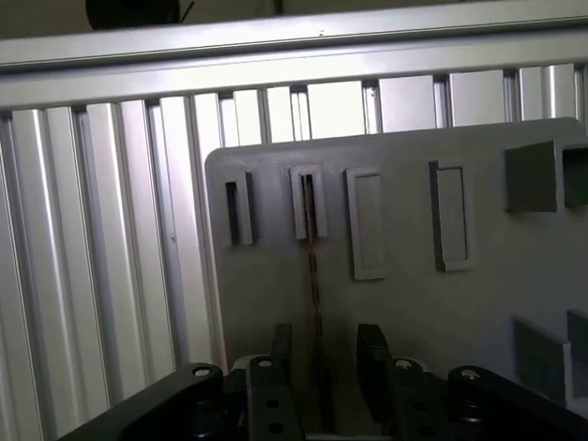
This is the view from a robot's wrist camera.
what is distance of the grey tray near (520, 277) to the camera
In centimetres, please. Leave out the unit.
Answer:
20.3
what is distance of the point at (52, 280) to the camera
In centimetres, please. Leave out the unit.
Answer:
20.4
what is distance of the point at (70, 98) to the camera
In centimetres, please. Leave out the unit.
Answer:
19.7
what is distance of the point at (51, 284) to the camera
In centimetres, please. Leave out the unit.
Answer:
20.4
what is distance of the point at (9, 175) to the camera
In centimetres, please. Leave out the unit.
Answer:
20.0
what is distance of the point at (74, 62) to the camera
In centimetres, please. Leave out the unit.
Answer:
19.6
